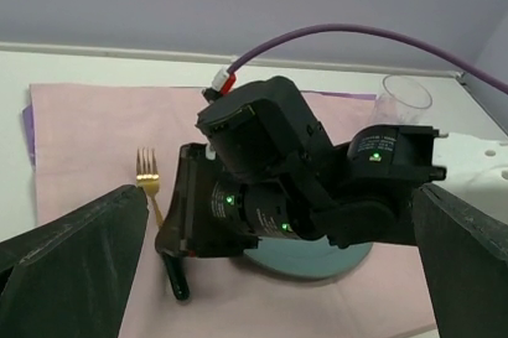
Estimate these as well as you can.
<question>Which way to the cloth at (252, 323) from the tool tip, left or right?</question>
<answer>left</answer>
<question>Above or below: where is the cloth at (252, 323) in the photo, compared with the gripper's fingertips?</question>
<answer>below</answer>
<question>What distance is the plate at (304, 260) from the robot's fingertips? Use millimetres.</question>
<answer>406</answer>
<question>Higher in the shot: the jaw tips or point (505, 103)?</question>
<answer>point (505, 103)</answer>
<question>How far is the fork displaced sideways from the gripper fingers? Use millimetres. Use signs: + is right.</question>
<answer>-165</answer>
